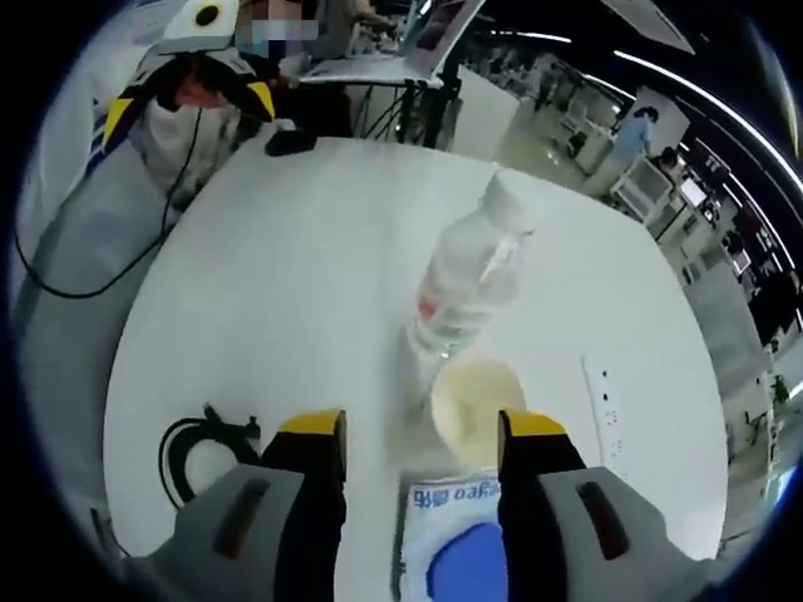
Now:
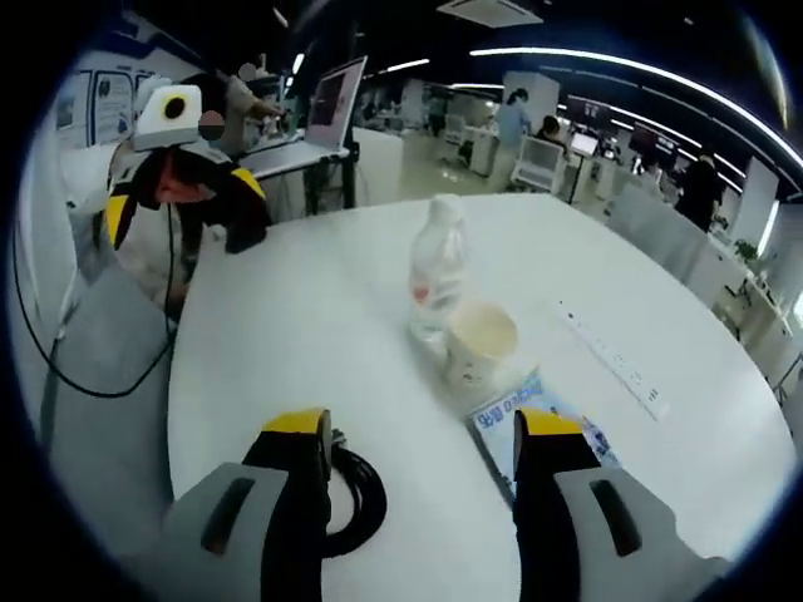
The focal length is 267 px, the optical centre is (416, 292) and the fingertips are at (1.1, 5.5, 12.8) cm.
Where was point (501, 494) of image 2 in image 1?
[391, 576]
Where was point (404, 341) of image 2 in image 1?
[392, 345]
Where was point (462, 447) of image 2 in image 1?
[382, 517]
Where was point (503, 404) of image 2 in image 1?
[455, 490]
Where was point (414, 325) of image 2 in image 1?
[411, 329]
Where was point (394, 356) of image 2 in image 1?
[371, 364]
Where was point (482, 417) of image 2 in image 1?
[420, 493]
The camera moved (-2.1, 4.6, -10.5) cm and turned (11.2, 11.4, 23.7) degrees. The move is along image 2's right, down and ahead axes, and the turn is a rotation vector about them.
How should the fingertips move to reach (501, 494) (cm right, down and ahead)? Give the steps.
In image 1: (391, 576)
Lens distortion: too large to triangulate
Depth ≈ 18.4 cm
Right of the camera ≈ 7.8 cm
Down from the camera ≈ 18.8 cm
From the fingertips = (right, down, depth) - fingertips = (7.8, 18.8, 18.4) - (1.1, 5.5, 12.8) = (6.7, 13.3, 5.6) cm
If I closed now, would that point be between the fingertips? no
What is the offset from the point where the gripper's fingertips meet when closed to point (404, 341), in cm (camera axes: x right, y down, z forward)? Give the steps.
In image 1: (392, 345)
Lens distortion: small
With the camera's turn undone = (392, 345) rotated by (-11.2, -11.4, -23.7) degrees = (372, 421)
Shift in y = 421 - 341 = 80 px
Pixels from centre = 421 - 292 = 129 px
Depth = (focal length · move down - pixels from centre · move ahead) / shift = (267 · 4.6 - 129 · (-10.5)) / 80 = (1228.2 - (-1354.5)) / 80 = 2582.7 / 80 = 32.3 cm
Right of the camera ≈ -1.5 cm
Down from the camera ≈ 6.1 cm
From the fingertips = (right, down, depth) - fingertips = (-1.5, 6.1, 32.3) - (1.1, 5.5, 12.8) = (-2.6, 0.6, 19.5) cm
If I closed now, would that point be between the fingertips? no
